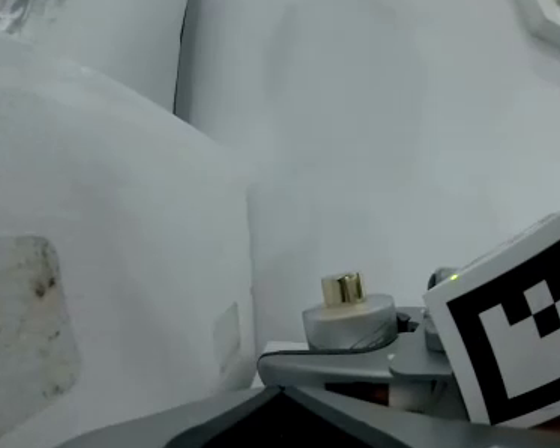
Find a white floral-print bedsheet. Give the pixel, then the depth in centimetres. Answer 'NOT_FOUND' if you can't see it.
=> NOT_FOUND
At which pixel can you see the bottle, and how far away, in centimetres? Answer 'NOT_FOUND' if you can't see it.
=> 347,313, 12.8 centimeters
